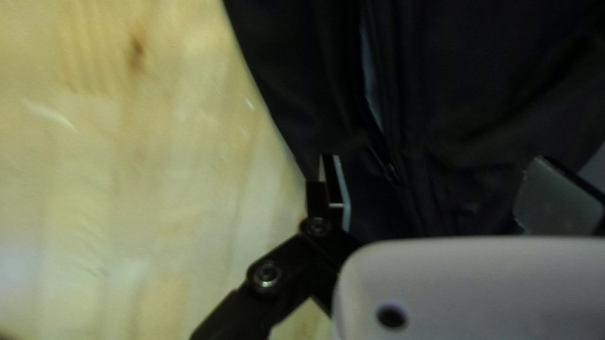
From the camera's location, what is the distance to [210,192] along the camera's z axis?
22.6cm

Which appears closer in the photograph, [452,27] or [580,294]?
[580,294]

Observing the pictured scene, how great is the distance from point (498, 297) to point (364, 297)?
2.8 cm

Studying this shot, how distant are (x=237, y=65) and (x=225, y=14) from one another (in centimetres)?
3.0

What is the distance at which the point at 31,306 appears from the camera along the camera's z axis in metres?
0.18

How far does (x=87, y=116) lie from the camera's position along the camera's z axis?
175 millimetres

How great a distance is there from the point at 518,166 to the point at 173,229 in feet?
0.99

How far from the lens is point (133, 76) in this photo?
181 mm

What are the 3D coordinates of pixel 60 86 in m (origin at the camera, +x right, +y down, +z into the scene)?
(-0.117, -0.039, 0.165)

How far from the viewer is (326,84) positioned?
24.7 cm

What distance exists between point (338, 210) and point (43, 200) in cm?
15.8

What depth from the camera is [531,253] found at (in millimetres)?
84

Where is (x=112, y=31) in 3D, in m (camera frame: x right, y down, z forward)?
(-0.095, -0.069, 0.170)

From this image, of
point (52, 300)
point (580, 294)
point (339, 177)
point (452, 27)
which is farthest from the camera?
point (452, 27)

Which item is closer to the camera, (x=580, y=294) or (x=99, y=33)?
(x=580, y=294)

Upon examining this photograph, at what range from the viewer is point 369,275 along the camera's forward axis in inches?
3.20

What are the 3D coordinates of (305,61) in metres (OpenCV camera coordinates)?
(0.007, -0.074, 0.236)

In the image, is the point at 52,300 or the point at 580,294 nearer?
the point at 580,294

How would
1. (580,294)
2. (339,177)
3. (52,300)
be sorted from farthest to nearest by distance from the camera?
1. (52,300)
2. (339,177)
3. (580,294)

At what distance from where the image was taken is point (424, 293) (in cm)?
7.4

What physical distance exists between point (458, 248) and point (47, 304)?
0.22 m

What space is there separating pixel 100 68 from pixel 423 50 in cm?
23.1

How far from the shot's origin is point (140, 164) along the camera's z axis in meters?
0.20
